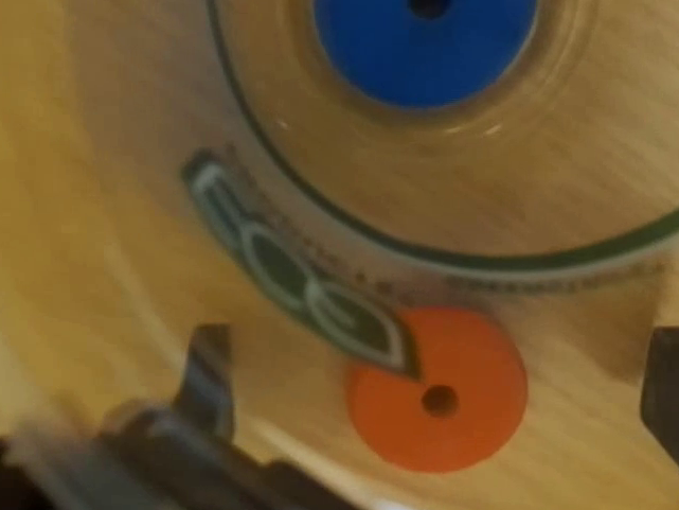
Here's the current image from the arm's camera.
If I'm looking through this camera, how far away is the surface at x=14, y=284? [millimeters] 163 mm
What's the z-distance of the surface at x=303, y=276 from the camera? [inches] 6.4 in
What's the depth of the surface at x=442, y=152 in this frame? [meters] 0.152 m
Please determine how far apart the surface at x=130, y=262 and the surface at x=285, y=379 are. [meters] 0.042 m
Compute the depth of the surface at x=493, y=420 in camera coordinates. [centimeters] 17.4 cm
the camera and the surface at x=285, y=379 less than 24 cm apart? Yes
